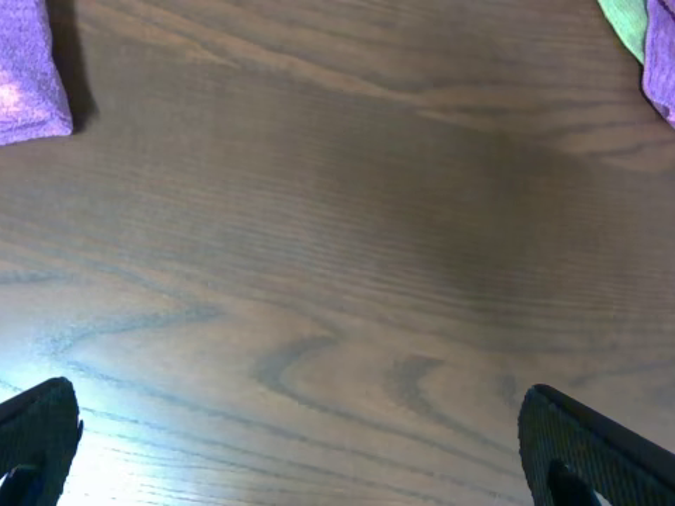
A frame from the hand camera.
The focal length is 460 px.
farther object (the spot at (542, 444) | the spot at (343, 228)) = spot at (343, 228)
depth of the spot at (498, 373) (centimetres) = 34
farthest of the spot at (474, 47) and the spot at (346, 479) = spot at (474, 47)
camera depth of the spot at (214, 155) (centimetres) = 32
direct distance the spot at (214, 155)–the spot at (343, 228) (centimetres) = 11
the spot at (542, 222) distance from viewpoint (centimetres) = 36
